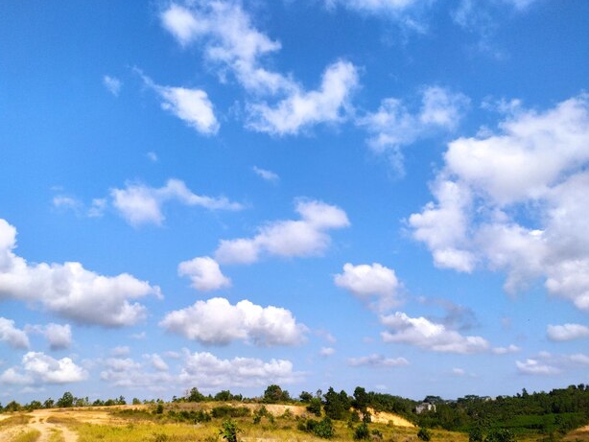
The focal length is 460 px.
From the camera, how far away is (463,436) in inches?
2886

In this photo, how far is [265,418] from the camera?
77.1 meters

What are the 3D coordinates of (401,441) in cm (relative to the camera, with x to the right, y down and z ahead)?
(1315, 2716, 5620)

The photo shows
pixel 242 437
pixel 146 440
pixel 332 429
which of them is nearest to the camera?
pixel 146 440

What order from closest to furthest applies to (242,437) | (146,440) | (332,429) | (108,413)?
(146,440) → (242,437) → (332,429) → (108,413)

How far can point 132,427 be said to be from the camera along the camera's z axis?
56.1m

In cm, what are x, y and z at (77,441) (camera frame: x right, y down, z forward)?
(-1969, 2002, 4129)

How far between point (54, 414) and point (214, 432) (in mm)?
37343

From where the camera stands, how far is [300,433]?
57711mm

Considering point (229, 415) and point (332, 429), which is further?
point (229, 415)

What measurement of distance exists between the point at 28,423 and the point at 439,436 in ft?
193

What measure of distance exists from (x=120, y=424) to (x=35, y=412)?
865 inches

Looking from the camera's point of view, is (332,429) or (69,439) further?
(332,429)

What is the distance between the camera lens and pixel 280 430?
62.4m

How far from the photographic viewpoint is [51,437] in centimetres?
4474

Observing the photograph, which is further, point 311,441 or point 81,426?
point 81,426

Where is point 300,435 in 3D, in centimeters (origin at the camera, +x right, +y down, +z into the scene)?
(74, 2578, 5471)

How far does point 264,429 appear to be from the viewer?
62.7 metres

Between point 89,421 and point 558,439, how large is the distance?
3041 inches

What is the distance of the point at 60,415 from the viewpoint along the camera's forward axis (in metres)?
70.0

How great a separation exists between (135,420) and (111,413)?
8703 millimetres

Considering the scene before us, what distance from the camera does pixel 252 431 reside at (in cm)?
5703

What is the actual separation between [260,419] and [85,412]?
29.3m
